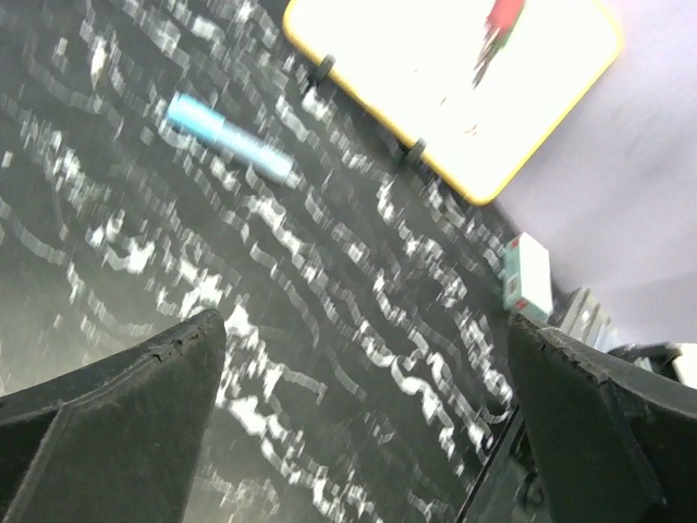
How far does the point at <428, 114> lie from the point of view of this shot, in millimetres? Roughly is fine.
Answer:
Approx. 594 mm
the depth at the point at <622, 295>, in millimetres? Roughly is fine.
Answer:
Approx. 720 mm
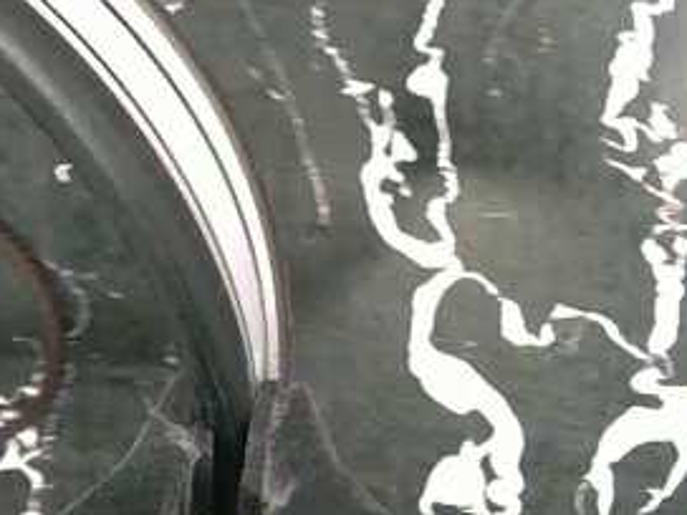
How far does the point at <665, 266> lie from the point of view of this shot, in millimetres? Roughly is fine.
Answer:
Approx. 235 mm
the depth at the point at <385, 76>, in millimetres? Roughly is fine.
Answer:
Approx. 232 mm
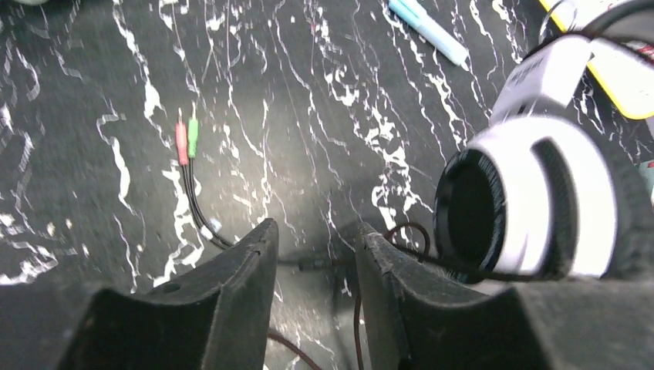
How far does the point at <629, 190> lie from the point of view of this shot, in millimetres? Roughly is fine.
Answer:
Approx. 122 mm
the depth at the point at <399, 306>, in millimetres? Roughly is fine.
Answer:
Approx. 71 mm
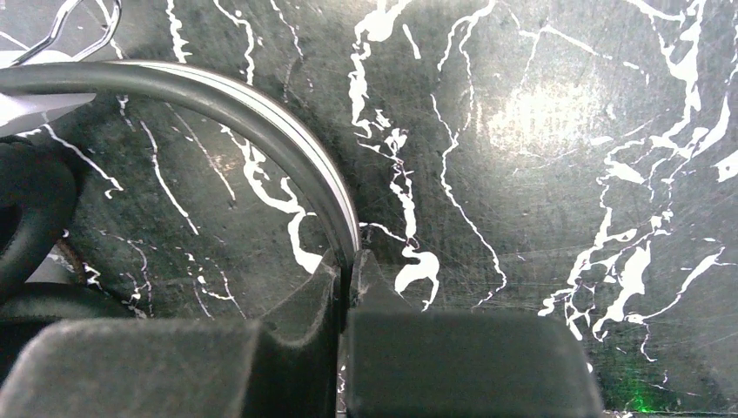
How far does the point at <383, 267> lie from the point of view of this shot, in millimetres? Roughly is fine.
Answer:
Approx. 171 mm
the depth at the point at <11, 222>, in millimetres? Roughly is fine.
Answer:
Approx. 150 mm
